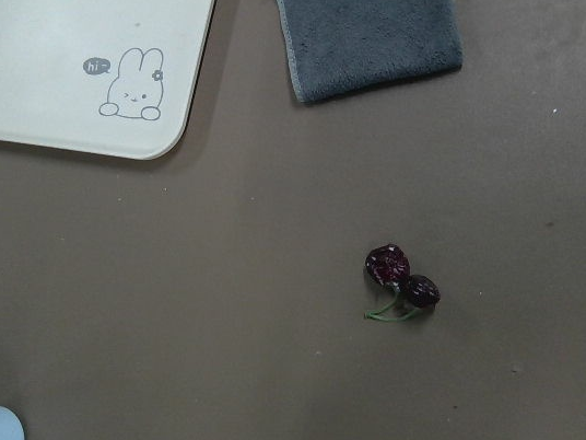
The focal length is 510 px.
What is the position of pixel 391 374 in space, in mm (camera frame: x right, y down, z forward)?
(65, 102, 332)

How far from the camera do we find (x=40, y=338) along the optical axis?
0.41 m

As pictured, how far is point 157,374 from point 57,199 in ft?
0.57

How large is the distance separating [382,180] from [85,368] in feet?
0.88

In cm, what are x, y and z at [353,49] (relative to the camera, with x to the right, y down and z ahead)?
(4.4, -12.4, 36.9)

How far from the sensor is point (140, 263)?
0.40 m

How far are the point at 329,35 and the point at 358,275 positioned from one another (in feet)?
0.59

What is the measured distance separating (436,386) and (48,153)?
36.7 centimetres

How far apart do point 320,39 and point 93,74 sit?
0.672ft

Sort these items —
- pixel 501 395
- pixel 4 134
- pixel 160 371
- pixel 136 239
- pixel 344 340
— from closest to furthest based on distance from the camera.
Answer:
pixel 501 395 → pixel 344 340 → pixel 160 371 → pixel 136 239 → pixel 4 134

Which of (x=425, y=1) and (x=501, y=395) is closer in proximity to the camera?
(x=501, y=395)

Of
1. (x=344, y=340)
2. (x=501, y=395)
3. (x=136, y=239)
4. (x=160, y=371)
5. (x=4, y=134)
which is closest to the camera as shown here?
(x=501, y=395)

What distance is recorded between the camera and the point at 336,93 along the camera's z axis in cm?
37.2

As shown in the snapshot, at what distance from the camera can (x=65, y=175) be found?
43.3cm

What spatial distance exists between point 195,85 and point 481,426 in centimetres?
32.4

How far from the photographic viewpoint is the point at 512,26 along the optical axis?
35.2 centimetres

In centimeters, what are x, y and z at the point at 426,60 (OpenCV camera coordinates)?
(9.4, -11.1, 35.3)

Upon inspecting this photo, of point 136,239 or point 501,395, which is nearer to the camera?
point 501,395

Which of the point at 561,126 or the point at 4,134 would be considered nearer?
the point at 561,126

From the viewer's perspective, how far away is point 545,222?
0.32 meters

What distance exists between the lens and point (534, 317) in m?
0.32

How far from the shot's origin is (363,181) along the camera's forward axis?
1.185ft

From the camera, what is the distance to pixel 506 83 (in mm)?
346
